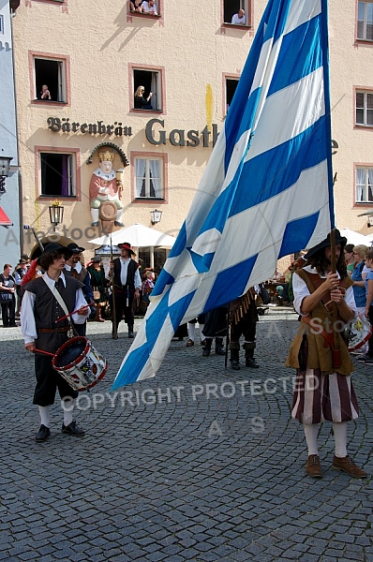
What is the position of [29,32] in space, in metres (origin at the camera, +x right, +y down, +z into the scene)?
(-5.19, -8.23, 19.62)

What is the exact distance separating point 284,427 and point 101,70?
700 inches

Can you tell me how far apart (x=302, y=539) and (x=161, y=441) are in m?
2.18

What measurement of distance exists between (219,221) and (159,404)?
11.4 feet

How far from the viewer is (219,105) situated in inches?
888

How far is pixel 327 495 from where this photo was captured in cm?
407

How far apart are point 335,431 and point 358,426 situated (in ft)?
4.28

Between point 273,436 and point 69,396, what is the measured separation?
197cm

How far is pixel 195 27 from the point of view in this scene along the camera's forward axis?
72.1ft

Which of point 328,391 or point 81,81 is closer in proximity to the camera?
point 328,391

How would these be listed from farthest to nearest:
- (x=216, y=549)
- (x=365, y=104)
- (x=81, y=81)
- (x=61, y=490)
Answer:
(x=365, y=104), (x=81, y=81), (x=61, y=490), (x=216, y=549)

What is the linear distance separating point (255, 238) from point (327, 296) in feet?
3.00

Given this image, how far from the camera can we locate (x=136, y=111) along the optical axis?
2133 centimetres

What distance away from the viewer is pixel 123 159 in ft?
69.3

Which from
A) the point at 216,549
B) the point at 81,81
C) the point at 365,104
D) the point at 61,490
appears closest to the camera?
the point at 216,549

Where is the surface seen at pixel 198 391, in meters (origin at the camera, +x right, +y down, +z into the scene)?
(0.14, 1.36, 7.25)

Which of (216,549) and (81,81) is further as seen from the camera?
(81,81)

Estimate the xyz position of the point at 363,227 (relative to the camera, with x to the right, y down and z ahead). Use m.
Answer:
(7.43, -2.27, 24.94)

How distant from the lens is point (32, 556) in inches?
133

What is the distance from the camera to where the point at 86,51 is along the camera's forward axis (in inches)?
806

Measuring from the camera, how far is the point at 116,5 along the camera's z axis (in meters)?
20.7

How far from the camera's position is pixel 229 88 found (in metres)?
23.1

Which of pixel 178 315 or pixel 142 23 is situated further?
pixel 142 23
